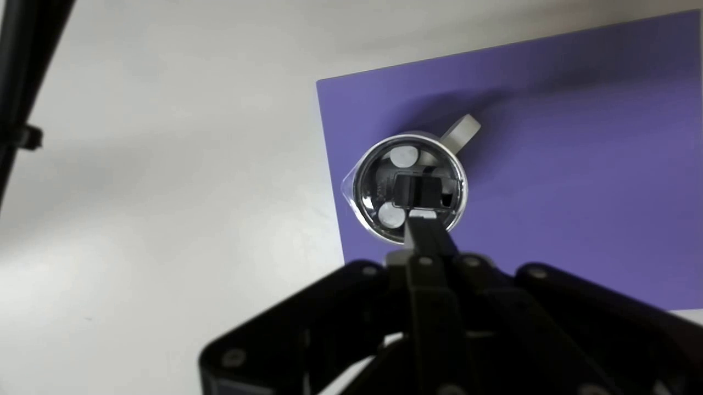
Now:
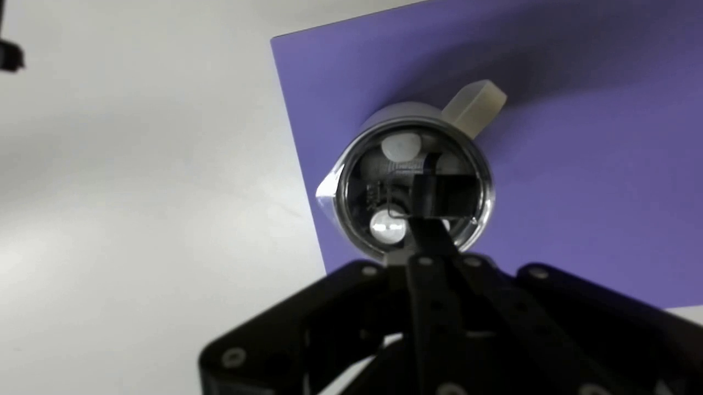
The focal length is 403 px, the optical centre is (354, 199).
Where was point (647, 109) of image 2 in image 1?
[602, 143]
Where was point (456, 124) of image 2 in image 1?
[443, 142]
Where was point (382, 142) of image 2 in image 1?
[390, 152]
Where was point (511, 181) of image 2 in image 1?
[496, 196]
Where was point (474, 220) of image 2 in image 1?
[454, 212]
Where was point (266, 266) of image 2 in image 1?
[298, 258]
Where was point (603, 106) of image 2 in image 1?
[567, 140]
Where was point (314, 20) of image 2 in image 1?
[349, 69]
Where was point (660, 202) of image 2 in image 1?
[618, 219]
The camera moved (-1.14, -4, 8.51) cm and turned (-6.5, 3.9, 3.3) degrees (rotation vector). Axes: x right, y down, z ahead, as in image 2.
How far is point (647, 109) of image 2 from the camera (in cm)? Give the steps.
Same point in image 1: (602, 143)
Lens distortion: small
Without the rotation = (602, 143) rotated by (6.5, -3.9, -3.3) degrees = (566, 85)
Parallax in x = 566 − 647 = -81 px
Pixels from centre = 566 − 354 = 212 px
Depth = (focal length × move right − pixels from centre × move ahead) / parallax = (403 × (-1.14) − 212 × 8.51) / (-81) = (-459.42 − 1804.12) / (-81) = -2263.54 / (-81) = 27.9 cm
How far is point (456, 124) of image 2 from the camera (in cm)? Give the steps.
Same point in image 1: (443, 142)
Lens distortion: small
Without the rotation = (443, 142) rotated by (6.5, -3.9, -3.3) degrees = (412, 91)
Parallax in x = 412 − 456 = -44 px
Pixels from centre = 412 − 354 = 58 px
Depth = (focal length × move right − pixels from centre × move ahead) / parallax = (403 × (-1.14) − 58 × 8.51) / (-44) = (-459.42 − 493.58) / (-44) = -953 / (-44) = 21.7 cm
